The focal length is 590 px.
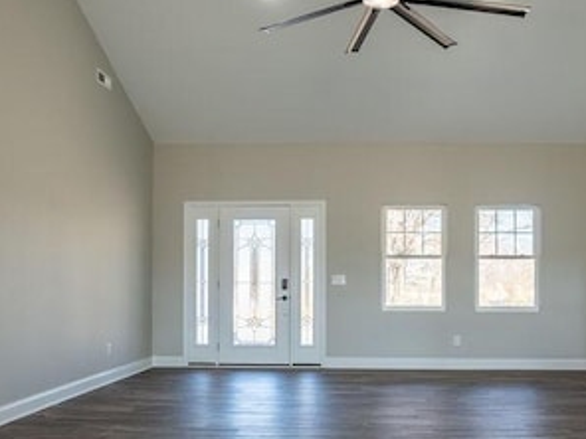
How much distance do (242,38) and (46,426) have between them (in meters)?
3.98

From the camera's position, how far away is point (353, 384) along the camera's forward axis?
19.9ft

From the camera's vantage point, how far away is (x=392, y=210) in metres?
7.50

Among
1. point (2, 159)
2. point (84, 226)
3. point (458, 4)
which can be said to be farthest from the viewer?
point (84, 226)

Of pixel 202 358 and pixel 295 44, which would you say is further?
pixel 202 358

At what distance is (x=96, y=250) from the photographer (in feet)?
20.1

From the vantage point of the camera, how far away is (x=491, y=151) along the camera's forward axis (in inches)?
290

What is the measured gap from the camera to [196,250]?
25.3 feet

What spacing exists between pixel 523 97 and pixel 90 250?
490cm

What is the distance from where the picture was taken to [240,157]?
7726 mm

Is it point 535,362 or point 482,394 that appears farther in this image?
point 535,362

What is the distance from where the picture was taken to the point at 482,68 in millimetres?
6231

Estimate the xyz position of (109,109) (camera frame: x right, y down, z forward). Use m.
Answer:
(-1.90, -1.13, 6.59)

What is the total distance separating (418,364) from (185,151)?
4029mm

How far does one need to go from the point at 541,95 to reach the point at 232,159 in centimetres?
378

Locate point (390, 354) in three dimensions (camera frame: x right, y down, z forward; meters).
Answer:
(1.25, 1.73, 7.24)

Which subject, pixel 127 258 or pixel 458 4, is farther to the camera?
pixel 127 258

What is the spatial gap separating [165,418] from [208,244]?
10.8ft

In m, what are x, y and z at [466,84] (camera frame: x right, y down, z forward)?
(1.91, -1.46, 6.47)

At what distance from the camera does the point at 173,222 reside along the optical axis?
7.75m

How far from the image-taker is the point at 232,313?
24.8 feet

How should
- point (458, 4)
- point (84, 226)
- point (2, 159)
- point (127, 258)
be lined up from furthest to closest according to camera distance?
1. point (127, 258)
2. point (84, 226)
3. point (2, 159)
4. point (458, 4)

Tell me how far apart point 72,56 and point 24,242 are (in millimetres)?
1917
